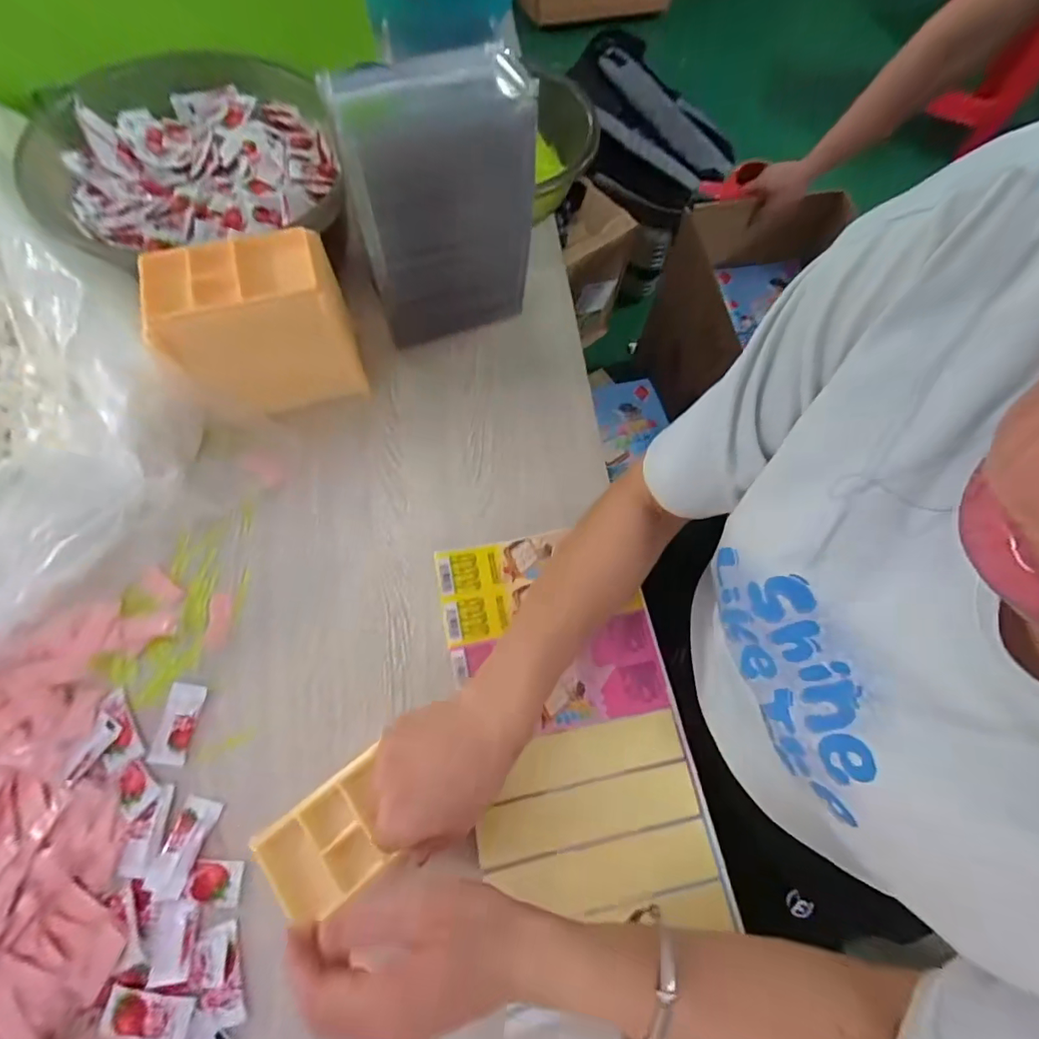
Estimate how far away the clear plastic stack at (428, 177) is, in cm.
43.7
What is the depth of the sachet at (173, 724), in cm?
38.4
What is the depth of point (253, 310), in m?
0.385
